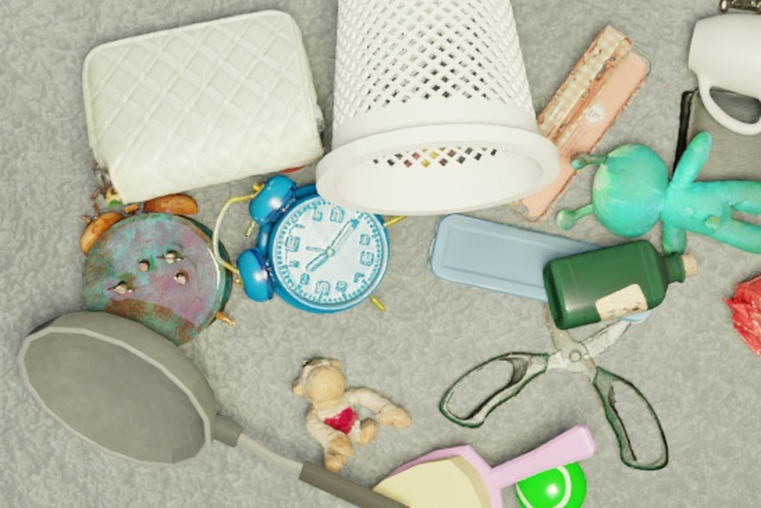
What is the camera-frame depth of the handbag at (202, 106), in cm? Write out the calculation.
Edge pixels: (86, 130), (313, 81)
Real span across the view ~ 19.8 cm
Span in the image = sqrt((313 - 86)**2 + (130 - 81)**2) = 232 px
Focal length ~ 1280 px
Distance from the camera = focal length * real span / span in the image = 1280 * 19.8 / 232 = 109.2 cm
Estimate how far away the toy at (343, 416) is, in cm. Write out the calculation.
Edge pixels: (310, 358), (366, 445)
Real span across the view ~ 9.3 cm
Span in the image = sqrt((366 - 310)**2 + (445 - 358)**2) = 103 px
Distance from the camera = focal length * real span / span in the image = 1280 * 9.3 / 103 = 115.6 cm
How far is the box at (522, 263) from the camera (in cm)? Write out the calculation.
Edge pixels: (443, 217), (594, 249)
Real span across the view ~ 14.1 cm
Span in the image = sqrt((594 - 443)**2 + (249 - 217)**2) = 154 px
Distance from the camera = focal length * real span / span in the image = 1280 * 14.1 / 154 = 117.2 cm
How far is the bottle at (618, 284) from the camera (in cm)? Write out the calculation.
Edge pixels: (546, 298), (694, 263)
Real span across the view ~ 13.4 cm
Span in the image = sqrt((694 - 546)**2 + (298 - 263)**2) = 152 px
Distance from the camera = focal length * real span / span in the image = 1280 * 13.4 / 152 = 112.8 cm
